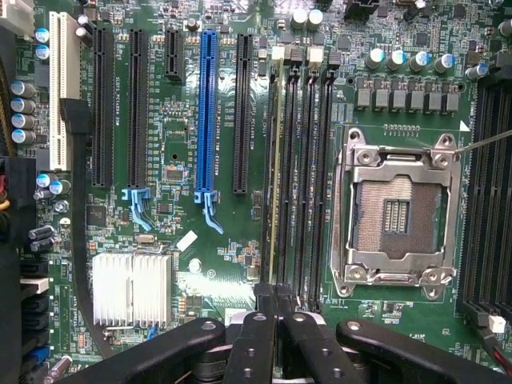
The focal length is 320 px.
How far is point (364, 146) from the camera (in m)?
0.19
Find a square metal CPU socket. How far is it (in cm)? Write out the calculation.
Position in the image: (397, 238)
Edge pixels: (391, 285), (398, 148)
Size in the image = √((398 − 391)² + (285 − 148)²) = 137 px
Actual size ≈ 8.3 cm
Depth = focal length × actual size ÷ size in the image = 320 × 8.3 ÷ 137 = 19.4 cm
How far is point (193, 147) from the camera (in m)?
0.19
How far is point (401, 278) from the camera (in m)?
0.19
